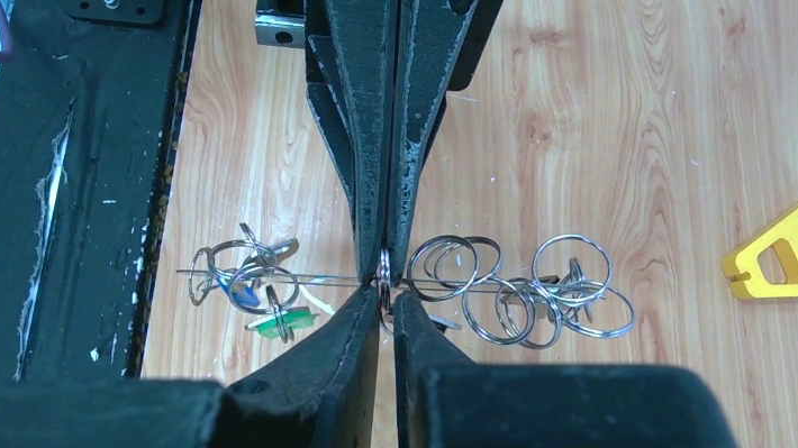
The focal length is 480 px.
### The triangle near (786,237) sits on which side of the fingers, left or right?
right

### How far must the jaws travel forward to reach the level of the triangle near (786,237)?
around 16.1 cm

